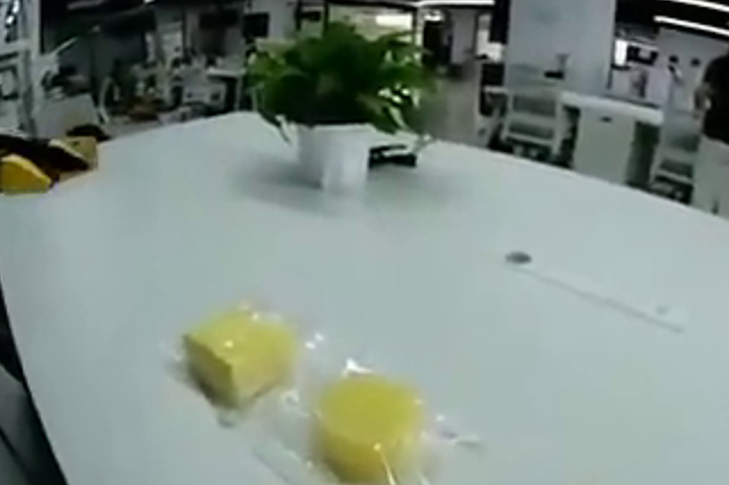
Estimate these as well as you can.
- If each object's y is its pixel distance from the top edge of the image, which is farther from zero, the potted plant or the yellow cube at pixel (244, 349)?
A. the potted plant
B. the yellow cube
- B
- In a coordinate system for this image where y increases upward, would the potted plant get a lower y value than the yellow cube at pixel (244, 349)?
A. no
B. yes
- A
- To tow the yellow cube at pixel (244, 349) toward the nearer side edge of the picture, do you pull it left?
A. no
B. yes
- B
